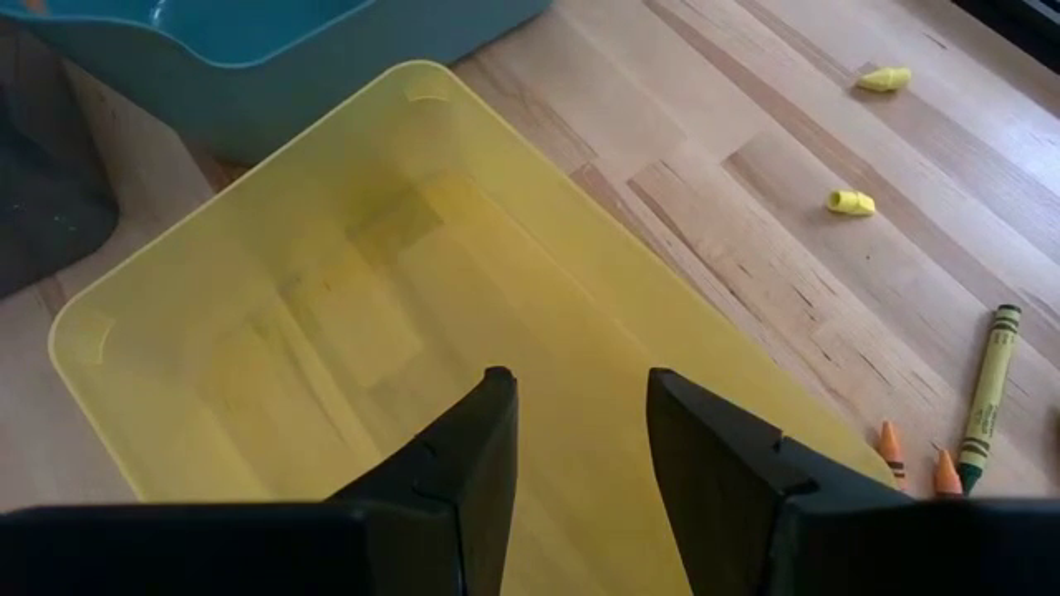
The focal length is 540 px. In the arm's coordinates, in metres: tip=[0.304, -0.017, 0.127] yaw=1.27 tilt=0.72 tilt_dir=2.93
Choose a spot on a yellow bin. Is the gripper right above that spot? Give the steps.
Yellow bin: at (403, 262)
Spot straight below the gripper: (588, 448)
Gap right in the picture: about -0.090 m
Gap up in the picture: about 0.089 m
Picture right, in the arm's axes = (cos(yaw), sin(yaw)) = (cos(1.27), sin(1.27)) = (0.296, 0.955)
Picture up, in the arm's axes = (-sin(yaw), cos(yaw)) = (-0.955, 0.296)
Move = gap right * picture right + gap up * picture up = -0.090 * (0.296, 0.955) + 0.089 * (-0.955, 0.296) = (-0.112, -0.060) m
New position = tip + move = (0.304, -0.017) + (-0.112, -0.060) = (0.192, -0.077) m
Distance to move = sqrt((-0.112)^2 + (-0.060)^2) = 0.127 m
Lined up (within 0.02 m)? 0.127 >= 0.02, so no
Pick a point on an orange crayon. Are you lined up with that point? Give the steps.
Orange crayon: at (888, 447)
Spot straight below the gripper: (588, 448)
Gap right in the picture: about 0.130 m
Gap up in the picture: about -0.001 m
Picture right, in the arm's axes = (cos(yaw), sin(yaw)) = (cos(1.27), sin(1.27)) = (0.296, 0.955)
Picture up, in the arm's axes = (-sin(yaw), cos(yaw)) = (-0.955, 0.296)
Move = gap right * picture right + gap up * picture up = 0.130 * (0.296, 0.955) + (-0.001) * (-0.955, 0.296) = (0.039, 0.124) m
New position = tip + move = (0.304, -0.017) + (0.039, 0.124) = (0.343, 0.107) m
Distance to move = sqrt(0.039^2 + 0.124^2) = 0.130 m
Lined up (within 0.02 m)? 0.130 >= 0.02, so no
